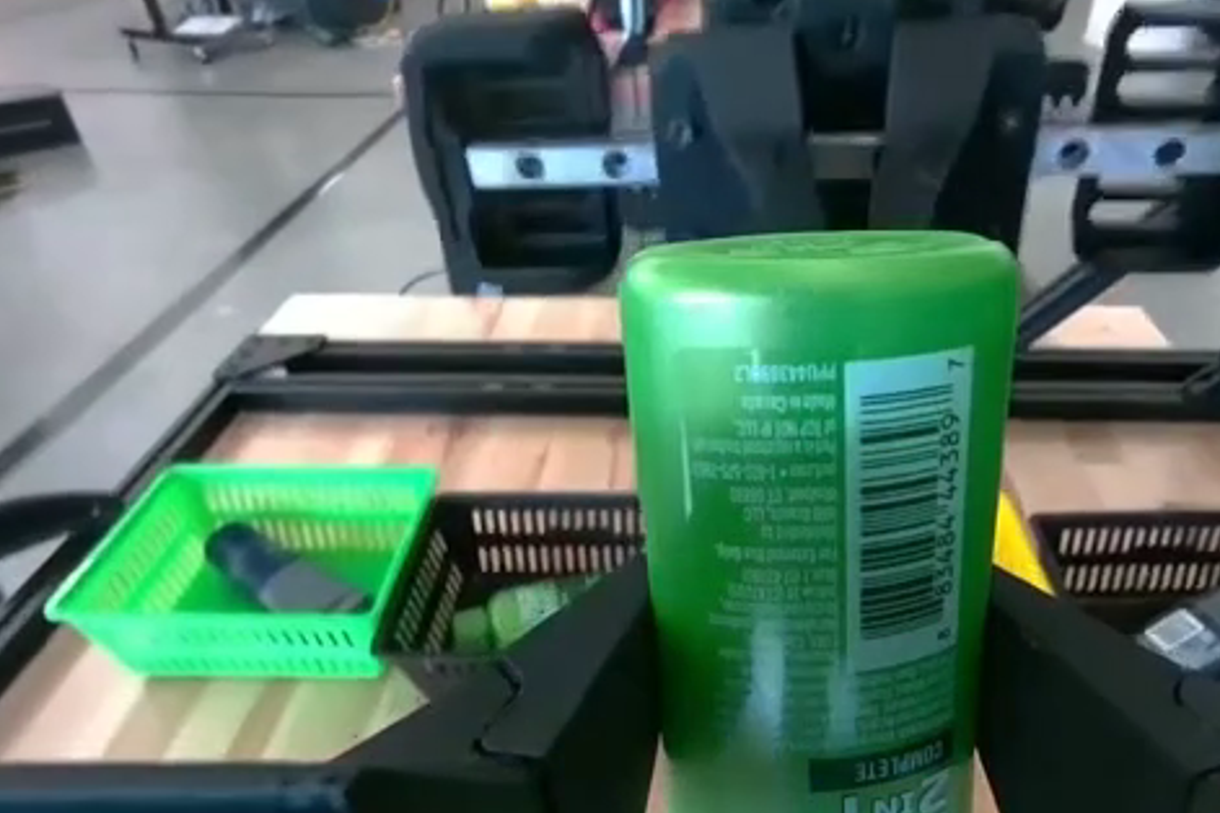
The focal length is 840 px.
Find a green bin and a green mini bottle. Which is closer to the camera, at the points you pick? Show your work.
Green bin: pixel (164, 625), depth ~ 37.7 cm
Green mini bottle: pixel (819, 343), depth ~ 7.2 cm
Depths: 7.2 < 37.7
Closer to the camera: green mini bottle
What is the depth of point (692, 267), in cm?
7.4
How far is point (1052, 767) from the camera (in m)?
0.08
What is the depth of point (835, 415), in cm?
7.3
